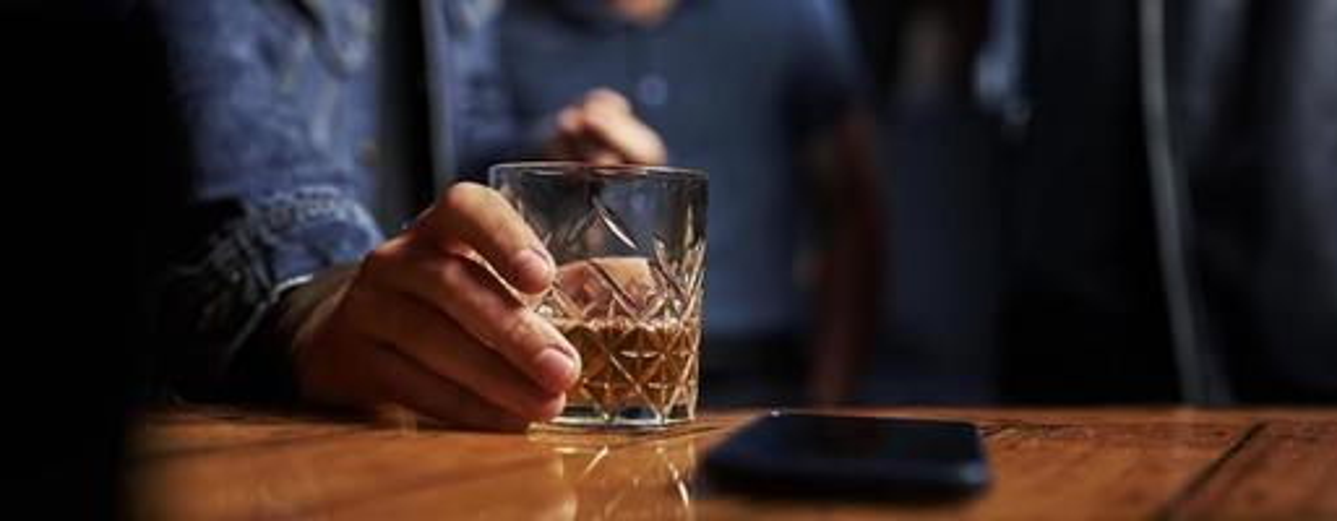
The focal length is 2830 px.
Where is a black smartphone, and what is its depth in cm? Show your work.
Location: (850, 457)
Edge pixels: (707, 457), (986, 462)
Apparent span = sqrt((986 - 707)**2 + (462 - 457)**2) = 279 px
Physical span ~ 9.5 cm
Distance from the camera = focal length * physical span / apparent span = 2830 * 9.5 / 279 = 96.4 cm
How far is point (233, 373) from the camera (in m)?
1.445
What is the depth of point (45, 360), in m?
0.733
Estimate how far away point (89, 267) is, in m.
0.739
